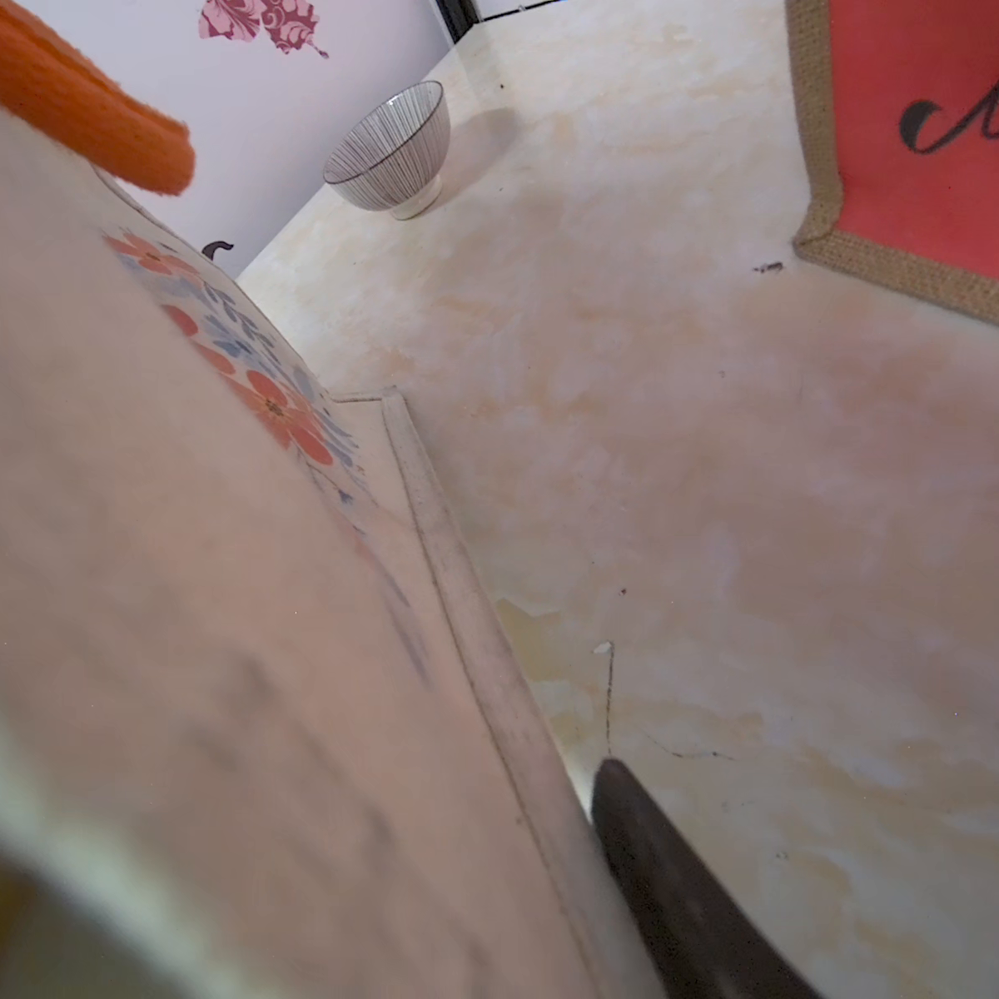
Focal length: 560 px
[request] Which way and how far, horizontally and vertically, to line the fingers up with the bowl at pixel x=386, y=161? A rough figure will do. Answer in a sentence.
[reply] Move 45 mm to the left and 100 mm up to align with the bowl.
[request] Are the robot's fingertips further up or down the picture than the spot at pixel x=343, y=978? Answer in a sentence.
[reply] The robot's fingertips are further up in the picture.
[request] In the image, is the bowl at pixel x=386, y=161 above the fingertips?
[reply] Yes.
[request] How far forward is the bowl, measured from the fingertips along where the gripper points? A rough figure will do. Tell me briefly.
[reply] About 405 mm.
